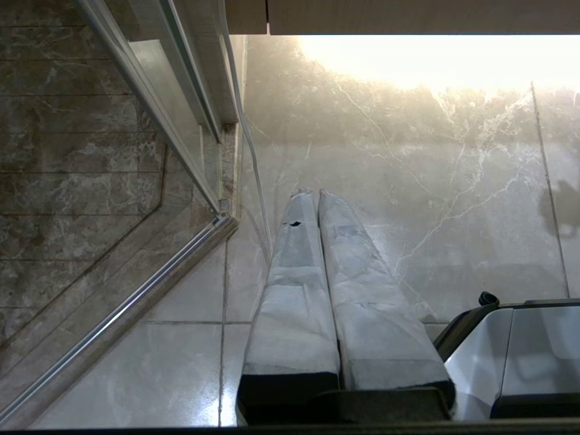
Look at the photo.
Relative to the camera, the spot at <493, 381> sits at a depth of 395 millimetres.
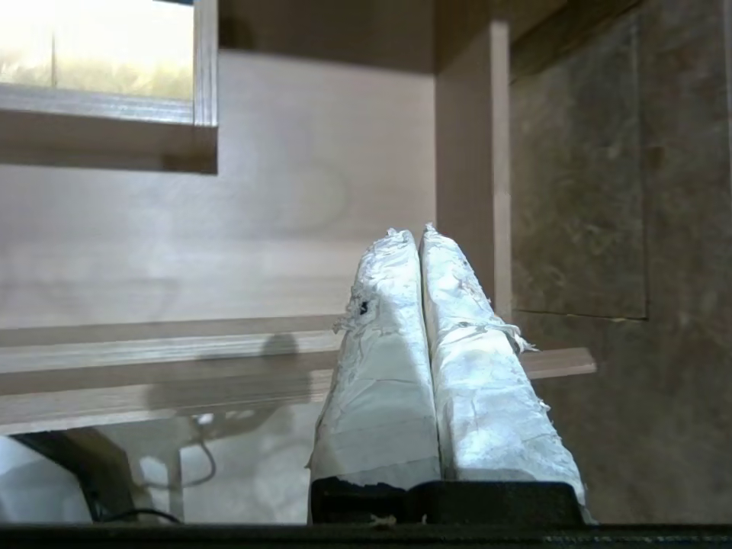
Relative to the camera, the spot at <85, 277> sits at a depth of 445 millimetres.
